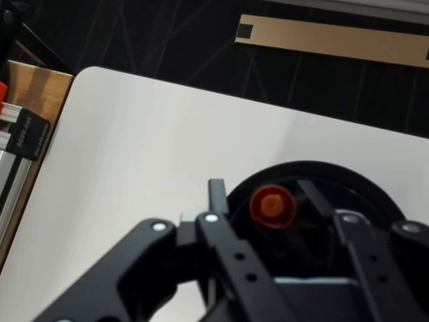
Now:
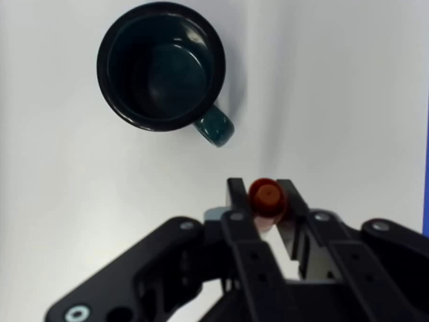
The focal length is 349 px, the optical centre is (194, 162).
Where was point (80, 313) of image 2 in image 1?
on the gripper
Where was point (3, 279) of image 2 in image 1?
out of view
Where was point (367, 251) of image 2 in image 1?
on the gripper
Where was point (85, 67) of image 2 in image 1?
[182, 199]
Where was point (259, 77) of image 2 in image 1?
hidden
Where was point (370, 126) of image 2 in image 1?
out of view
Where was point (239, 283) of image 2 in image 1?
on the gripper
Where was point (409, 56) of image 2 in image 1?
out of view
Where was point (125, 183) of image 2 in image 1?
out of view
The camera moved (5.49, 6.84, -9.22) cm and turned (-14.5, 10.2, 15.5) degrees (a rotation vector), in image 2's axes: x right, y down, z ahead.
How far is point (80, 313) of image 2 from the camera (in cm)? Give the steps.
In image 1: it moves with the camera, so can't triangulate
Depth: about 8.2 cm
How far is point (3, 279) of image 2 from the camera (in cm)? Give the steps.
In image 1: out of view, so can't triangulate
Depth: about 38.7 cm
